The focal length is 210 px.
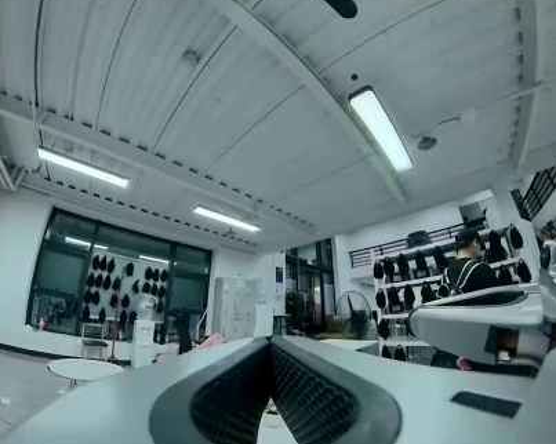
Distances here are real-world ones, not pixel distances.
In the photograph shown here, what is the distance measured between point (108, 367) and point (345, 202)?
3.66 meters

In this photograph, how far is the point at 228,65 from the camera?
1.45 m

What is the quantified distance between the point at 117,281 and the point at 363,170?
15.224 feet

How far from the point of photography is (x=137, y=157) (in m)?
2.14

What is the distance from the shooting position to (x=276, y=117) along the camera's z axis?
6.443 feet

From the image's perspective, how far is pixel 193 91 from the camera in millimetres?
1642

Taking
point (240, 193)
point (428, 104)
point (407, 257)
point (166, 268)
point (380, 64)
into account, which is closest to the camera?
point (380, 64)

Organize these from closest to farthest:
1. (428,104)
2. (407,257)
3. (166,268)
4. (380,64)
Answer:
1. (380,64)
2. (428,104)
3. (407,257)
4. (166,268)

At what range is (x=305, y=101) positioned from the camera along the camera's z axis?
1790 millimetres

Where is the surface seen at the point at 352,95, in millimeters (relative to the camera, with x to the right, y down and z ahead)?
(555, -943, 1383)

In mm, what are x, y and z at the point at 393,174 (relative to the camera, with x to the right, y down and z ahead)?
(1633, -683, 2707)

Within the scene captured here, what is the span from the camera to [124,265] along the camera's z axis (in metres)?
3.46

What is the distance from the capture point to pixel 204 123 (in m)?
1.98

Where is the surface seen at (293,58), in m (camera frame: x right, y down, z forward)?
(0.106, -1.086, 1.187)

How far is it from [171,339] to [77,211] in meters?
3.14

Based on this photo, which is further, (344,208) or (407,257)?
(344,208)

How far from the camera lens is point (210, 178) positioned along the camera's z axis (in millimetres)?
2846

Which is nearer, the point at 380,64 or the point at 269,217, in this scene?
the point at 380,64

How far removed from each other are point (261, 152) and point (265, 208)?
1264 millimetres

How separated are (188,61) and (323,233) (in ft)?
12.14

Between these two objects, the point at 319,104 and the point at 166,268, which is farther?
the point at 166,268

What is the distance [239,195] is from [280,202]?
724 mm

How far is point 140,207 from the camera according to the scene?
11.601 feet
